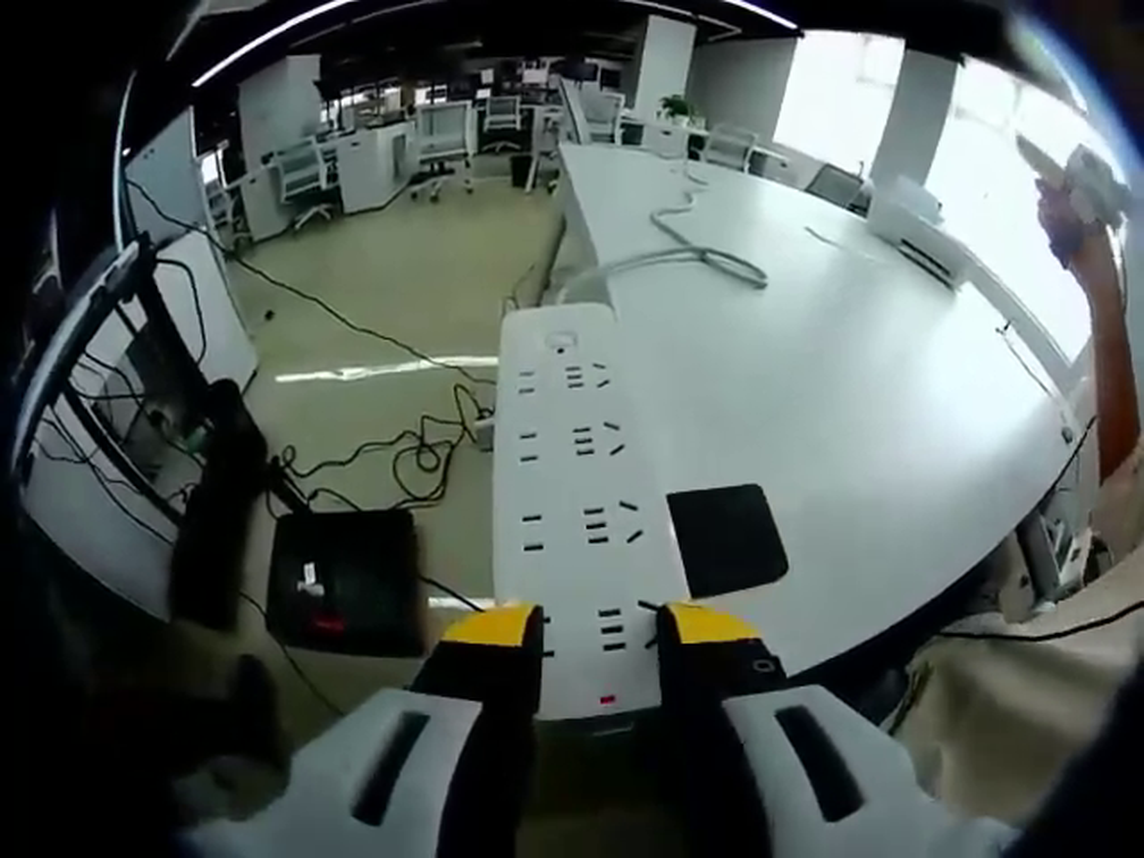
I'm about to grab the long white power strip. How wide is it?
7.0 cm
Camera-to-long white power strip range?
13.7 cm
